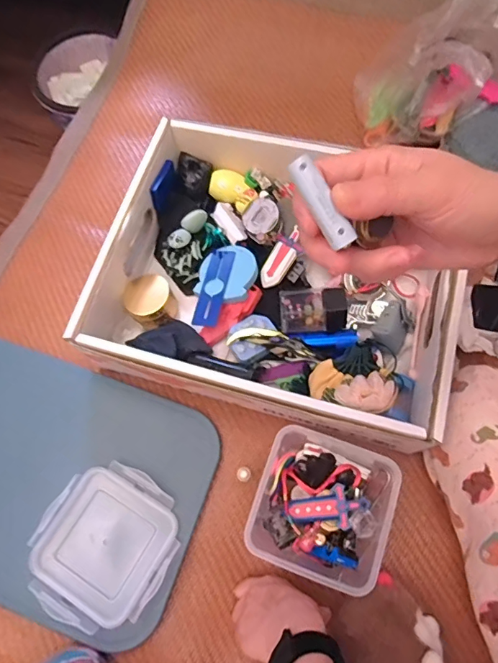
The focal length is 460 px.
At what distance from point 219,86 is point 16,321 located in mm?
466

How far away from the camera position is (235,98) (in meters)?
0.713

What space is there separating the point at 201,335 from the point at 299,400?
0.561 ft

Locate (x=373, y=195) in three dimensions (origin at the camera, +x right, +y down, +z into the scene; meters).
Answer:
(0.061, -0.066, 0.223)

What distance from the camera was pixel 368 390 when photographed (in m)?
0.471

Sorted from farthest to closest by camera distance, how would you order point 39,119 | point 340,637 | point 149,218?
point 39,119 > point 149,218 > point 340,637

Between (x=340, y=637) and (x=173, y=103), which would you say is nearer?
(x=340, y=637)

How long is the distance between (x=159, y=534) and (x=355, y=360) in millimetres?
282

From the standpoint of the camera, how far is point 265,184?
610mm

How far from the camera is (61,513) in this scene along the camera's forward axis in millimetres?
496

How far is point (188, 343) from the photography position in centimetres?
54.1

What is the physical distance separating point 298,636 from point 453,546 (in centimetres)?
22.9

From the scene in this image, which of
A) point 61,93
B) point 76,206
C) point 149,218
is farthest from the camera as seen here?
point 61,93

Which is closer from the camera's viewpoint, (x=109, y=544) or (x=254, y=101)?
(x=109, y=544)

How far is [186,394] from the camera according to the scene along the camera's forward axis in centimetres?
55.8

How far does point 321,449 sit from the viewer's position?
472 mm

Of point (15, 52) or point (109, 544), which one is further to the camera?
point (15, 52)

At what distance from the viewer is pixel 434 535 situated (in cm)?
50.2

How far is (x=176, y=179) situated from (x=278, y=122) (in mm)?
191

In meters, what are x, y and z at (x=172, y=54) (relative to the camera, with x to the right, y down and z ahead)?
(-0.123, -0.444, 0.737)

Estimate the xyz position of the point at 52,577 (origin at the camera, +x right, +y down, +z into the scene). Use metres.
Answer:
(-0.206, 0.258, 0.482)

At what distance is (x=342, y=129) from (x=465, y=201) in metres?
0.504

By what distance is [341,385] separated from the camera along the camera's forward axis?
490mm
